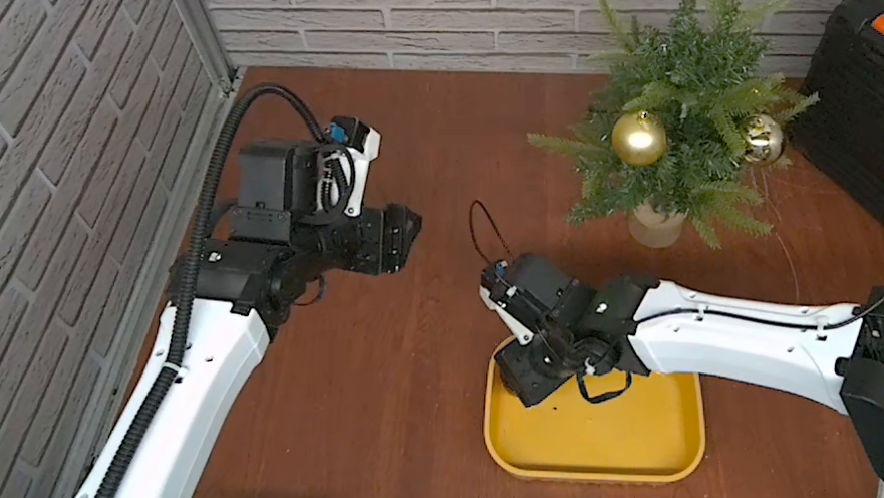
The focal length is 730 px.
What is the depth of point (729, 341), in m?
0.554
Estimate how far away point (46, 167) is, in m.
0.818
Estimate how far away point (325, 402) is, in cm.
88.2
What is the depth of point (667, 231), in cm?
99.6
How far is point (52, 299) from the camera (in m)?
0.836
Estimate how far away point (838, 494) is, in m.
0.824
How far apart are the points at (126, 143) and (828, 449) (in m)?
0.977
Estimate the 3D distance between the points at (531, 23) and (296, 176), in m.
0.670
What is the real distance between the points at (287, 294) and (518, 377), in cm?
29.4
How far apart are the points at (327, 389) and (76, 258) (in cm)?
34.2
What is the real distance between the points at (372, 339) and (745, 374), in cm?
54.2
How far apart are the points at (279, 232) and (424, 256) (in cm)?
44.4
